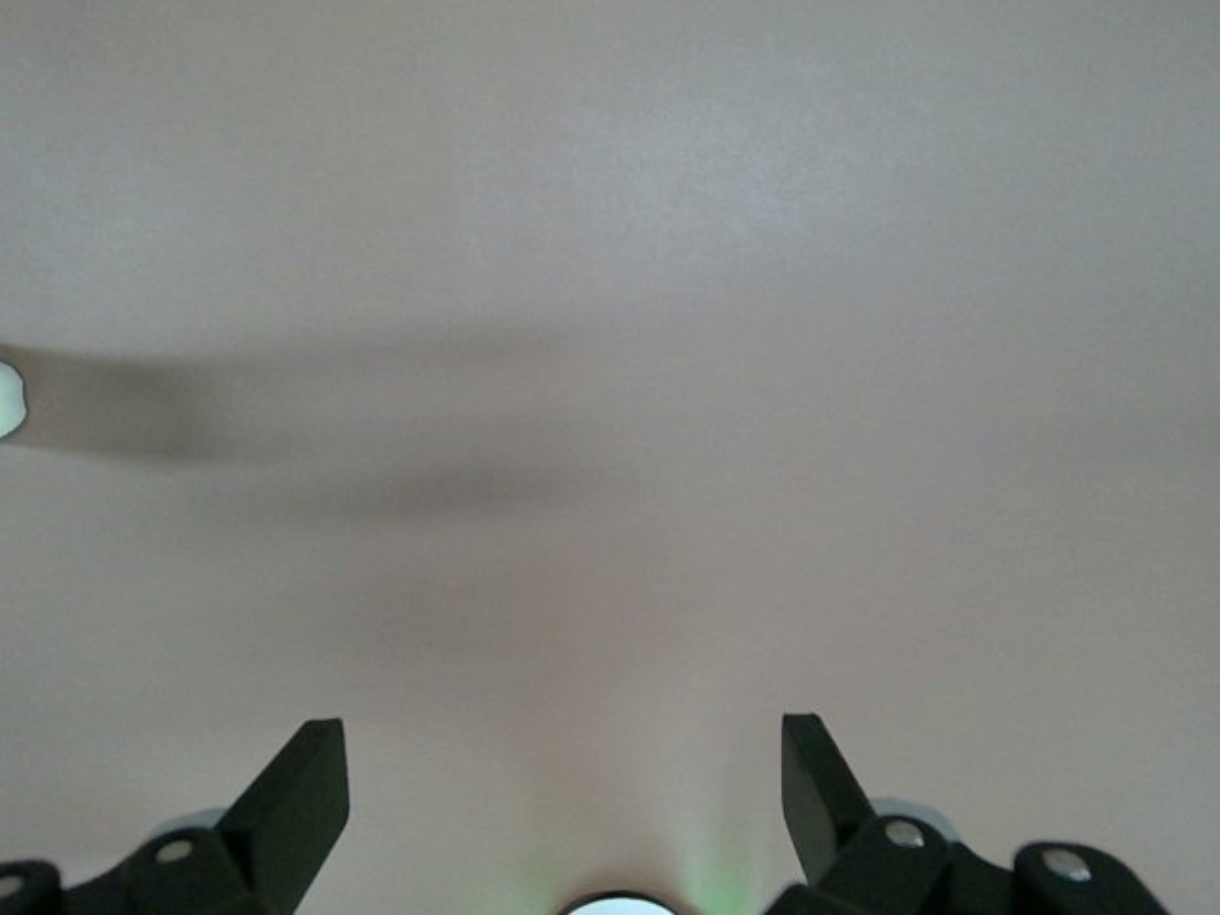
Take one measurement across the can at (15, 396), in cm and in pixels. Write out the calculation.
Real size: about 4.8 cm
Edge pixels: (15, 366), (15, 431)
Apparent size = 431 - 366 = 65 px
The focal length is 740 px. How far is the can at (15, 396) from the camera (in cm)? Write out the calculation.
Depth = focal length * real size / apparent size = 740 * 4.8 / 65 = 54.6 cm
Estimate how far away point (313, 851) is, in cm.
13.0
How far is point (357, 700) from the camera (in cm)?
62.7
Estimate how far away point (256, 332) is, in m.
0.536
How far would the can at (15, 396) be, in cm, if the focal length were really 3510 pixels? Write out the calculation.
Depth = focal length * real size / apparent size = 3510 * 4.8 / 65 = 259.2 cm
